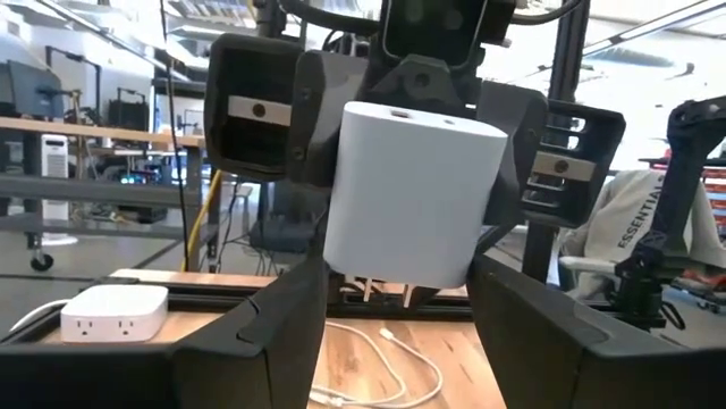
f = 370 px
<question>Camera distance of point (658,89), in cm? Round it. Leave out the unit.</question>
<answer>401</answer>
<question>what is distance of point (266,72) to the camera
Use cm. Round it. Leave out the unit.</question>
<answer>17</answer>
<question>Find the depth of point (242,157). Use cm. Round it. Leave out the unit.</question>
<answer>18</answer>
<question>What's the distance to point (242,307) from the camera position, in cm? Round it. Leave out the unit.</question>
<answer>7</answer>
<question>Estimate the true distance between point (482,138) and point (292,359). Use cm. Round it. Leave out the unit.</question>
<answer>7</answer>
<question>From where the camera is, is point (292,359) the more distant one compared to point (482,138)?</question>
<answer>no</answer>
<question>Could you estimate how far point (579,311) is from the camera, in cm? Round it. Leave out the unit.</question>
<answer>7</answer>
